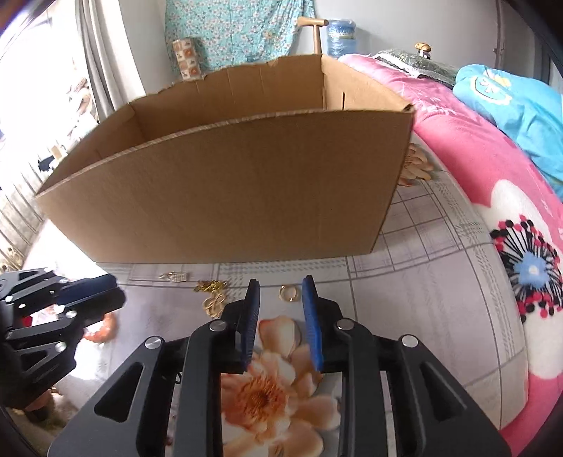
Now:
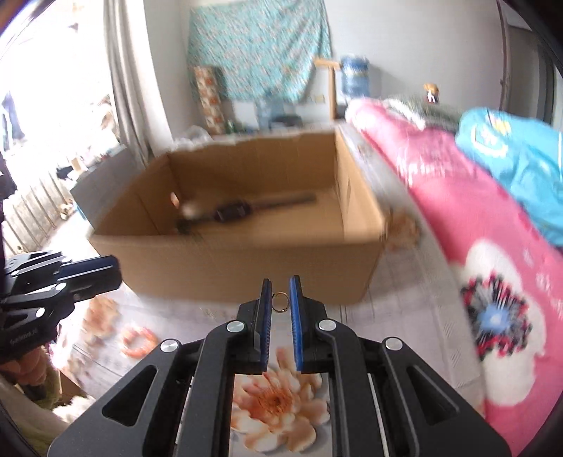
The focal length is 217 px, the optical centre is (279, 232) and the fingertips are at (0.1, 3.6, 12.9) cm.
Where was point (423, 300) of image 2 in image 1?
[452, 242]
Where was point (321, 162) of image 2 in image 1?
[307, 89]
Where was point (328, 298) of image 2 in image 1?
[331, 246]
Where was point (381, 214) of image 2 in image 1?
[398, 99]
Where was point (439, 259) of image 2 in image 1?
[461, 197]
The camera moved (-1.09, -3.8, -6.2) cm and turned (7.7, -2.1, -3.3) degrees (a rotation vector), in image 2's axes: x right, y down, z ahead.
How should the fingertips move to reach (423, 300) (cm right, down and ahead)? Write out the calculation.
Match in image 1: (452, 242)
Lens distortion: too large to triangulate
Estimated depth ~ 18.4 cm
Right of the camera ~ 15.3 cm
Down from the camera ~ 7.3 cm
From the fingertips = (right, down, depth) - fingertips = (15.3, 7.3, 18.4) - (0.1, 3.6, 12.9) = (15.2, 3.7, 5.5) cm
Between the fingers? no
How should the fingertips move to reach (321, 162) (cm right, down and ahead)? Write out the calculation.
Match in image 1: (307, 89)
Lens distortion: too large to triangulate
Estimated depth ~ 33.1 cm
Right of the camera ~ 6.8 cm
Down from the camera ~ -11.1 cm
From the fingertips = (right, down, depth) - fingertips = (6.8, -11.1, 33.1) - (0.1, 3.6, 12.9) = (6.7, -14.7, 20.2) cm
Between the fingers? no
